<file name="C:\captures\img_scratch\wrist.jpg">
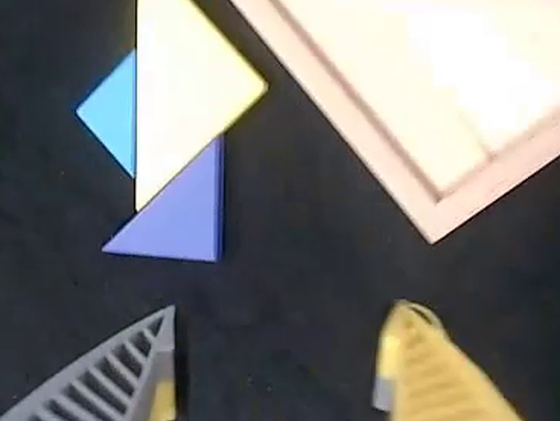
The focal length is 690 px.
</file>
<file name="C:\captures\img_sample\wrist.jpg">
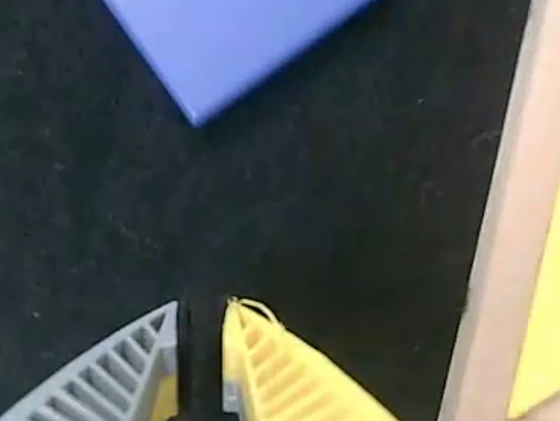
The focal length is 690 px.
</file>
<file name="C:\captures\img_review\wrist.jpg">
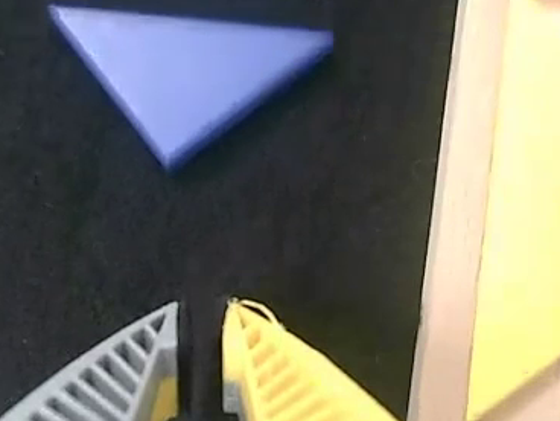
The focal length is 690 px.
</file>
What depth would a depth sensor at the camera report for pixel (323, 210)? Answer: About 15.6 centimeters
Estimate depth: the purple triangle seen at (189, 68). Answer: About 15.3 centimeters
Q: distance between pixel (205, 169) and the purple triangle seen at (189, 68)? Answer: About 2.3 centimeters
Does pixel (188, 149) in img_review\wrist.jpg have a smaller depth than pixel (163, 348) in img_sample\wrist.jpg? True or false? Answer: False
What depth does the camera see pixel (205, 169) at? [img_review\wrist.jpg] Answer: About 15.7 centimeters
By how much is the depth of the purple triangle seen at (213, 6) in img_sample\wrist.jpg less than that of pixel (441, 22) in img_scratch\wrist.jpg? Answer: 11.0 centimeters
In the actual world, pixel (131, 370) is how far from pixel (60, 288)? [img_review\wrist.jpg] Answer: About 5.1 centimeters
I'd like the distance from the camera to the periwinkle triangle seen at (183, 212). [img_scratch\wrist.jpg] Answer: About 25.7 centimeters
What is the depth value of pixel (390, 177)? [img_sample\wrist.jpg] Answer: About 14.0 centimeters
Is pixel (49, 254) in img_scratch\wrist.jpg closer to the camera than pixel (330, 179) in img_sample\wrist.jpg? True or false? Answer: False
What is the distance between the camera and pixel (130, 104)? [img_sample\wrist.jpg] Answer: About 13.7 centimeters
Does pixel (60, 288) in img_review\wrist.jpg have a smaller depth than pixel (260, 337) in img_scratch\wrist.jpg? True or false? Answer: True
